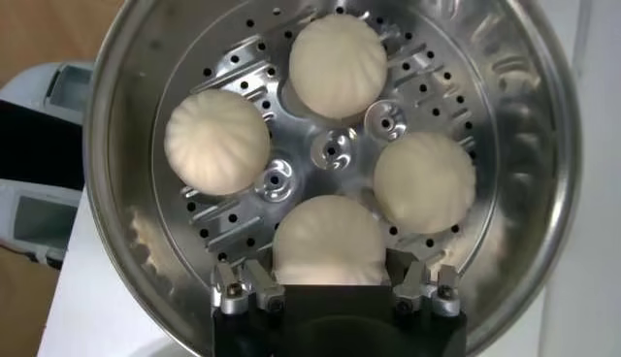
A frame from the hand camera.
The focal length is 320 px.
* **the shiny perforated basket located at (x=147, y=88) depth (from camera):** 238 mm
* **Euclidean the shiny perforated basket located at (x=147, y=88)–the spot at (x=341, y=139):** 153 mm
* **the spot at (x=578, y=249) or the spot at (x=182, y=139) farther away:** the spot at (x=578, y=249)
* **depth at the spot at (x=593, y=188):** 383 mm
